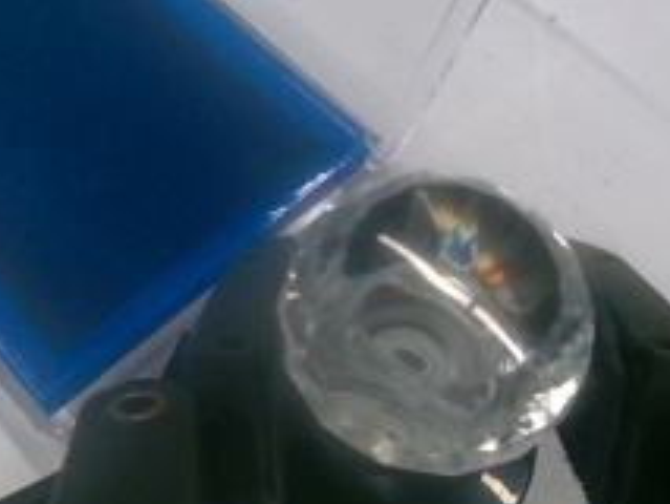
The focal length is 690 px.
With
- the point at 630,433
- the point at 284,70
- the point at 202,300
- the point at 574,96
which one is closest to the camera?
the point at 630,433

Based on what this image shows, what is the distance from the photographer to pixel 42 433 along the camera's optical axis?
13.1 centimetres

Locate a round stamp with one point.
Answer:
(429, 329)

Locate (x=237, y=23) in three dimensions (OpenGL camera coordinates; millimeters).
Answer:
(-22, 53, -160)

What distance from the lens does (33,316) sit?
0.127 meters

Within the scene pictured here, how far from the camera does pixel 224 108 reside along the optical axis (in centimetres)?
15.0

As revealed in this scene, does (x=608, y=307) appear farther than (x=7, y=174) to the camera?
No

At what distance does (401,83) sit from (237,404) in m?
0.122

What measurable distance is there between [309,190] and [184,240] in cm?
2.7

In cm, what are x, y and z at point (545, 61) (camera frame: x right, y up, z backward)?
(5.6, 5.1, -18.1)

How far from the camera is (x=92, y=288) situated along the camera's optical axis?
0.130 metres

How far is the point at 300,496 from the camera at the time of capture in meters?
0.085

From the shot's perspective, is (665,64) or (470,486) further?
(665,64)

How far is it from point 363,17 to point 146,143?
0.073 metres

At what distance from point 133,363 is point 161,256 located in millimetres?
21

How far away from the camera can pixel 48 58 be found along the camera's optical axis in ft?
0.509

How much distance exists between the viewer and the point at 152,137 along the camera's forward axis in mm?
146

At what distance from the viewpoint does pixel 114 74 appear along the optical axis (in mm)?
154
